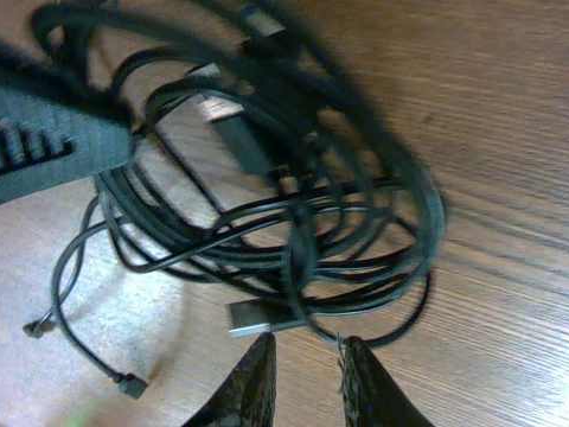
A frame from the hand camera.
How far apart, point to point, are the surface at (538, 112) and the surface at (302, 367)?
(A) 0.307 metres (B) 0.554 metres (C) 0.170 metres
(C) 0.170 metres

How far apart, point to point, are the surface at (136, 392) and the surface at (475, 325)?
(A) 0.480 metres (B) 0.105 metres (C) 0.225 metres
(C) 0.225 metres

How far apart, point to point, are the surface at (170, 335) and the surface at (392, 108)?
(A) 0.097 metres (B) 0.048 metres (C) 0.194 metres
(C) 0.194 metres

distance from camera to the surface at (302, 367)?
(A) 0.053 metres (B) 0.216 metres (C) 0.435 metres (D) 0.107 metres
(B) 0.216 metres

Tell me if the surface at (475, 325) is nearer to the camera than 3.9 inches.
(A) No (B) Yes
(A) No

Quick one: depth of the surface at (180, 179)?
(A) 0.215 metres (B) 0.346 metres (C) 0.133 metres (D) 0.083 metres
(A) 0.215 metres

